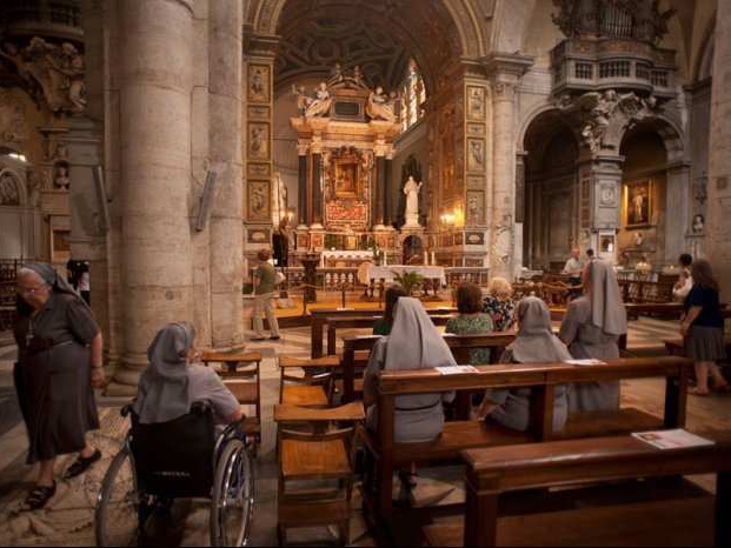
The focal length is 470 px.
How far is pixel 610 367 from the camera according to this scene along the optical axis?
329 cm

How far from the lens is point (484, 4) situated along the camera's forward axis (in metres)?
15.8

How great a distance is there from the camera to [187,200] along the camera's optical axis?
583 cm

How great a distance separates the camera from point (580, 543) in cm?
216

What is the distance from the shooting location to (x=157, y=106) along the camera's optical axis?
5.32 m

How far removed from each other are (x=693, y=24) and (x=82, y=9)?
64.9 feet

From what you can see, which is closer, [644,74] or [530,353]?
[530,353]

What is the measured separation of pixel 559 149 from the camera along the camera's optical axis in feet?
68.1

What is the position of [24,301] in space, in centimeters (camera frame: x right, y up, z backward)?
(-238, -19, -319)

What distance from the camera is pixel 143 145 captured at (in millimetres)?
5298

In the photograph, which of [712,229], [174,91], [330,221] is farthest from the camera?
[330,221]

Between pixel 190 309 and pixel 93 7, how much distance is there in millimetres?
4084

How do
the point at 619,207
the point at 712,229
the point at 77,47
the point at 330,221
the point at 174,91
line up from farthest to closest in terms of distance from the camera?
the point at 330,221 → the point at 619,207 → the point at 77,47 → the point at 712,229 → the point at 174,91

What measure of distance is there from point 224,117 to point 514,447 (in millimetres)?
6073

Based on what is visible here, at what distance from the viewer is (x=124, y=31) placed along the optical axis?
536 centimetres

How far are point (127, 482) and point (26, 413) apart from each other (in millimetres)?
889

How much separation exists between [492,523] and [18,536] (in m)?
2.81

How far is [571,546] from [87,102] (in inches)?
272

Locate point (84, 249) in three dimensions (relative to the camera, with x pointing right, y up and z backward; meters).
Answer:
(-3.52, 0.30, -5.75)

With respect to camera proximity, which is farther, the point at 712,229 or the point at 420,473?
the point at 712,229

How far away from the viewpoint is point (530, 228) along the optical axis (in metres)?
22.5

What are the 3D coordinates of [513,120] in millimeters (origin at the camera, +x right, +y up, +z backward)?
(5165, 5363, -16487)

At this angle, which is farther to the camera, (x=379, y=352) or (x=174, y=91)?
(x=174, y=91)
